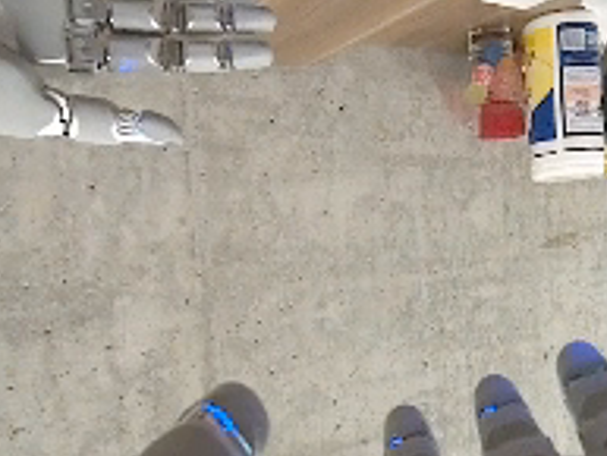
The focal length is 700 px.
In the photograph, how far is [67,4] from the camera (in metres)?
0.414

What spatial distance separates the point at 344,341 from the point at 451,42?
18.35 inches

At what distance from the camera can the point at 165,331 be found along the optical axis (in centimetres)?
91.0

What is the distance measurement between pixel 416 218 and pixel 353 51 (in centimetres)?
25.7

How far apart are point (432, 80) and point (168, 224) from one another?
1.637 ft

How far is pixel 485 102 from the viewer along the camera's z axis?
1071 mm

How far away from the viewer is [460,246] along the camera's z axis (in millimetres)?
1164

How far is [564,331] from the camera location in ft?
4.199

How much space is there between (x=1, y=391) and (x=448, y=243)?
68.6cm

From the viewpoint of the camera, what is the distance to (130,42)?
436 millimetres

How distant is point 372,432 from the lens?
41.45 inches

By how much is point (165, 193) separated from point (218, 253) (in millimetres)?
100

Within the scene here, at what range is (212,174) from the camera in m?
0.957

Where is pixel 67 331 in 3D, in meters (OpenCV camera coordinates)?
(-0.275, 0.117, 0.854)

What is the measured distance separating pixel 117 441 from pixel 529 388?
734 mm

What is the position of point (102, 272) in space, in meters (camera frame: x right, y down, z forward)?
(-0.240, 0.053, 0.879)

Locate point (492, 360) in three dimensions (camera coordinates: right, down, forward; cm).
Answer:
(33.5, 21.5, 118.2)

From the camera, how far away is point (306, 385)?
3.295 ft
